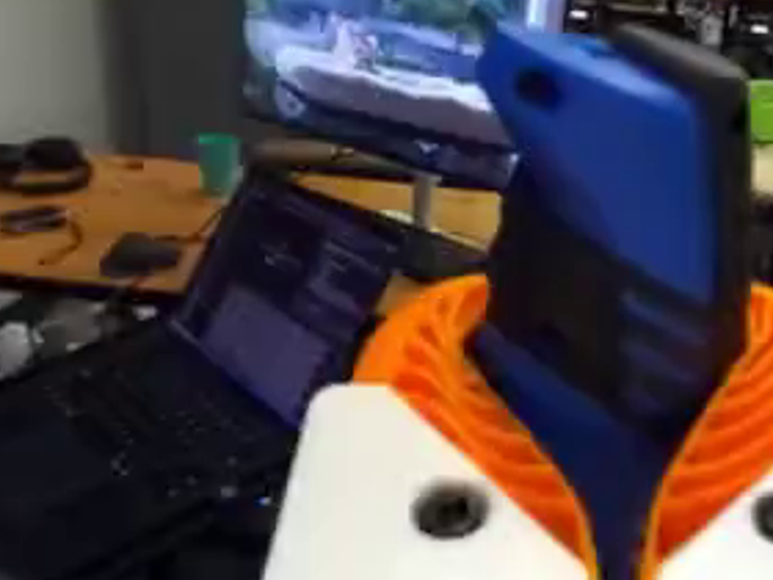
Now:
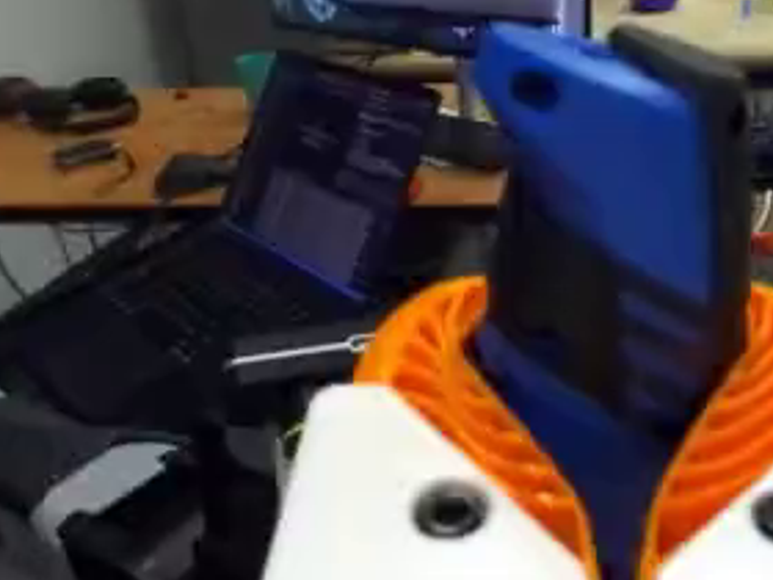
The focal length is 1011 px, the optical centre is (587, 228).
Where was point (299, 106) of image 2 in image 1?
[264, 224]
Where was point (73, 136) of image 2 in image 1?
[21, 198]
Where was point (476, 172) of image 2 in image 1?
[423, 285]
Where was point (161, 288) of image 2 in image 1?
[103, 391]
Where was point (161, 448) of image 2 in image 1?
out of view
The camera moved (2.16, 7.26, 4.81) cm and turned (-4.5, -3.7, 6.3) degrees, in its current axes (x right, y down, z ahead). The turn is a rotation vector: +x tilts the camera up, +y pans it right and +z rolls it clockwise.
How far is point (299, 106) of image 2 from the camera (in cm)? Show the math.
Match in image 1: (264, 224)
Lens distortion: small
With the camera's turn undone = (264, 224) rotated by (4.5, 3.7, -6.3) degrees = (331, 177)
Disparity in y = 177 - 106 = 71 px
Pixels from centre = 177 - 228 = -51 px
Depth = (focal length · move down - pixels from centre · move ahead) / disparity = (1011 · 7.26 - (-51) · 4.81) / 71 = (7339.86 - (-245.31)) / 71 = 7585.17 / 71 = 106.8 cm
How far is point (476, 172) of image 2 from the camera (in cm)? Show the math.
Match in image 1: (423, 285)
Lens distortion: small
With the camera's turn undone = (423, 285) rotated by (4.5, 3.7, -6.3) degrees = (492, 219)
Disparity in y = 219 - 172 = 47 px
Pixels from centre = 219 - 228 = -9 px
Depth = (focal length · move down - pixels from centre · move ahead) / disparity = (1011 · 7.26 - (-9) · 4.81) / 47 = (7339.86 - (-43.29)) / 47 = 7383.15 / 47 = 157.1 cm
